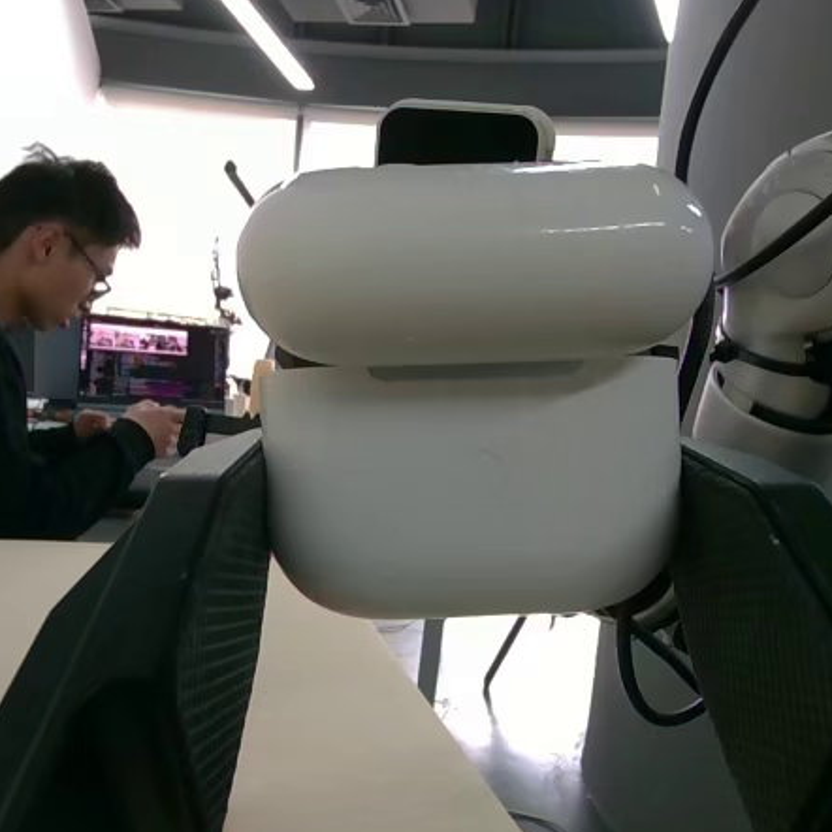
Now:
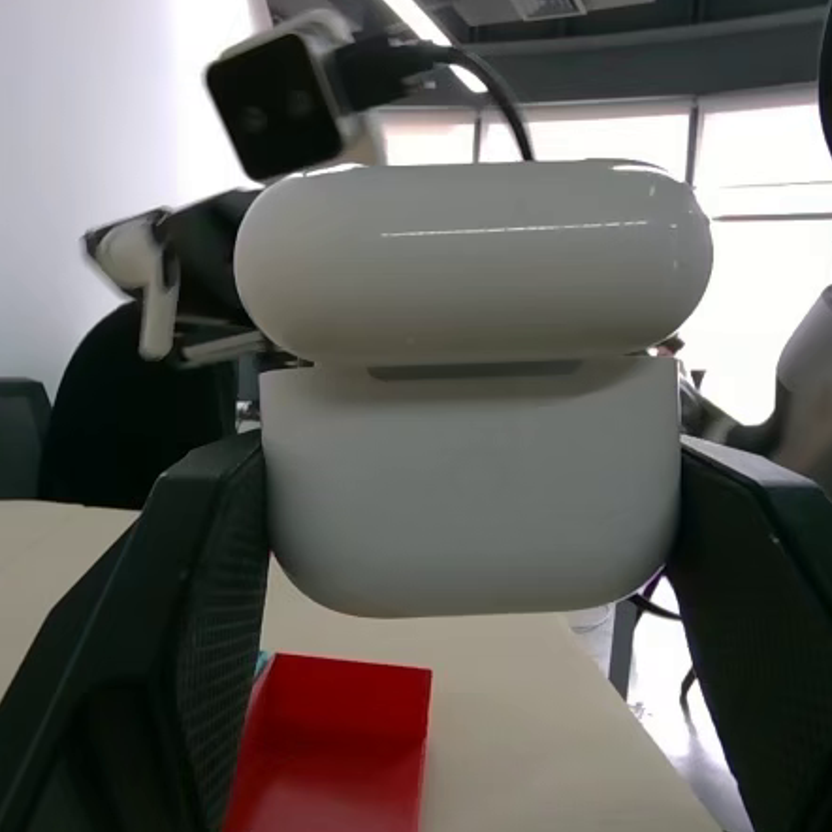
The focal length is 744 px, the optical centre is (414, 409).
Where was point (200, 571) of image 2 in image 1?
on the gripper
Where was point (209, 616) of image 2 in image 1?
on the gripper
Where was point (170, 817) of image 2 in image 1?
on the gripper
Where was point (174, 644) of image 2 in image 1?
on the gripper
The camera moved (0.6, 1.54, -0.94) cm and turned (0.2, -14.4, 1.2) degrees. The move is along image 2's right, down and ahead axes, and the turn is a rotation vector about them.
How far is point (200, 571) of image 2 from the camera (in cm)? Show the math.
Match in image 1: it moves with the camera, so can't triangulate
Estimated depth ~ 6.7 cm
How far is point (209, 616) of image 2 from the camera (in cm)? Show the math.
Match in image 1: it moves with the camera, so can't triangulate
Estimated depth ~ 6.9 cm
